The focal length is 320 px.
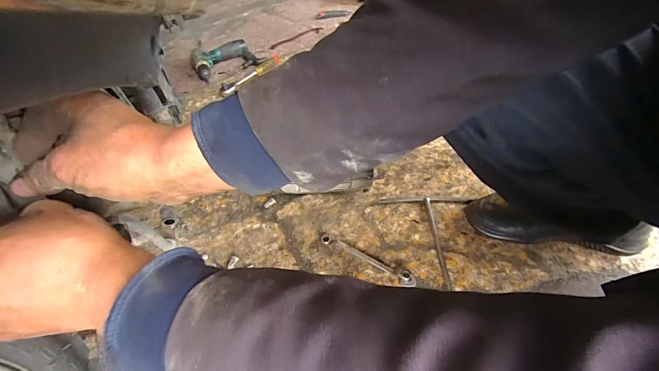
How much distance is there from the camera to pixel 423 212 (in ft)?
2.041

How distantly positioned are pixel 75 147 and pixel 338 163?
0.167 meters

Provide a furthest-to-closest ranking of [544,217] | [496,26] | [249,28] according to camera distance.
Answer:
[249,28], [544,217], [496,26]

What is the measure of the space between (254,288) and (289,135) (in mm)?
92

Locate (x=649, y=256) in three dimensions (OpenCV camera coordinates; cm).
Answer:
(51.9, 11.6, 52.5)

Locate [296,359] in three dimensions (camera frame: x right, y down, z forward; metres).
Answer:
(-0.014, 0.072, 0.134)

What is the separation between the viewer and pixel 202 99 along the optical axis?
1.008m

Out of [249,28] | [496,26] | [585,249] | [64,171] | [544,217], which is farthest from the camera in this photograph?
[249,28]

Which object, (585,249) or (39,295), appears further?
(585,249)

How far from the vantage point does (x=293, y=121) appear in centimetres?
20.0

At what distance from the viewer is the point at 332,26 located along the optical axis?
56.02 inches

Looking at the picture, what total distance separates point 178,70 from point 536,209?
116.0 centimetres

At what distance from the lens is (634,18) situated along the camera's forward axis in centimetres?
15.7

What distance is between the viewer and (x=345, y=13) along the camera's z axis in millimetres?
1506

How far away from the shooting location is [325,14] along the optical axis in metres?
1.478

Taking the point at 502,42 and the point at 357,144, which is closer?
the point at 502,42

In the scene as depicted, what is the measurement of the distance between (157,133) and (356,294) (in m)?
0.167

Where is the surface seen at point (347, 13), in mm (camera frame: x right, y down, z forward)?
(83, -803, 1510)

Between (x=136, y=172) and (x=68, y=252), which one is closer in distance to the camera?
(x=68, y=252)

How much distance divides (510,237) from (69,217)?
59.7 centimetres

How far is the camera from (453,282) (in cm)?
52.2

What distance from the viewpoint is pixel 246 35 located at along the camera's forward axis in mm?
1368

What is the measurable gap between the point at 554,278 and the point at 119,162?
60.4 centimetres
